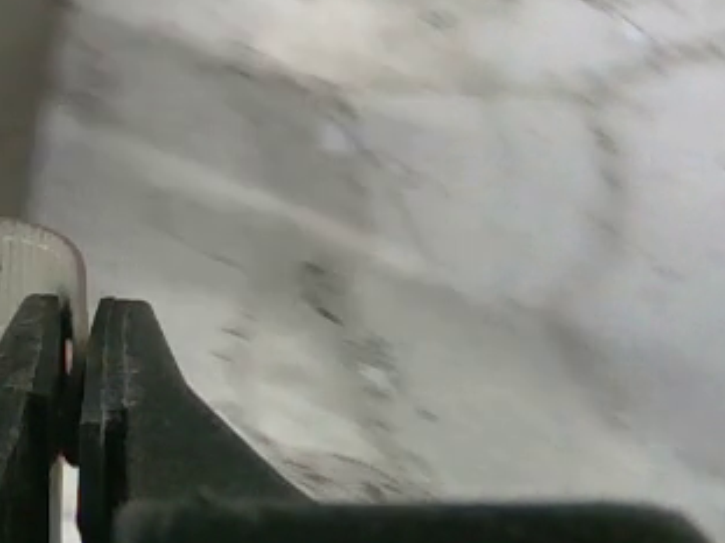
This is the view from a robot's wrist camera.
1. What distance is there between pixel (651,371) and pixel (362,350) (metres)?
0.049
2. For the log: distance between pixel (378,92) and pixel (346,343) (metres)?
0.049
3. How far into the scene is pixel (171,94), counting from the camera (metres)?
0.189
